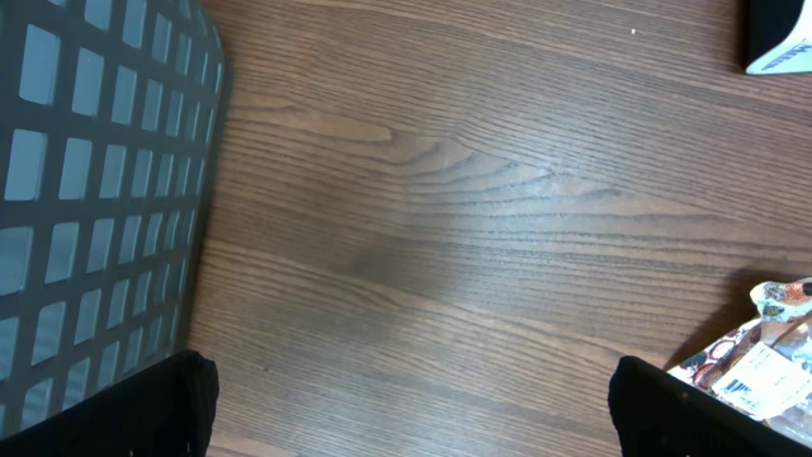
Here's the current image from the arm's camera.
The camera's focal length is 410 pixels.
**Question:** How far apart sideways are the gripper tips and the tall grey plastic basket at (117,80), and in what direction?
**Answer:** 13.6 cm to the left

**Question:** The tall grey plastic basket — how far ahead of the fingertips along the approach axis?
**Answer:** 13.2 cm

